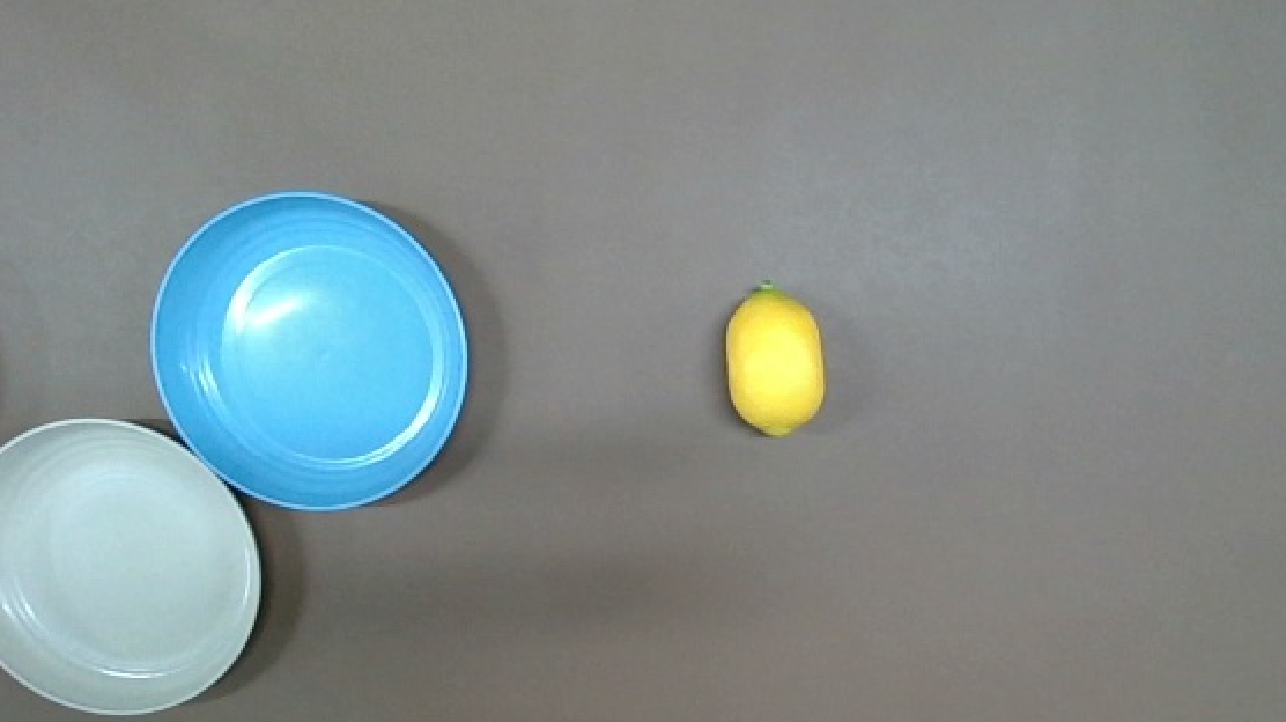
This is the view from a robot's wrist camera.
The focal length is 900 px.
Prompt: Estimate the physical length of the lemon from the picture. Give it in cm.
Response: 8.9

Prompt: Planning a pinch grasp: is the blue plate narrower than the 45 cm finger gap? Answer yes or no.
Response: Yes

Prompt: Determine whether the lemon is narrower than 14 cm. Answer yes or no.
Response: Yes

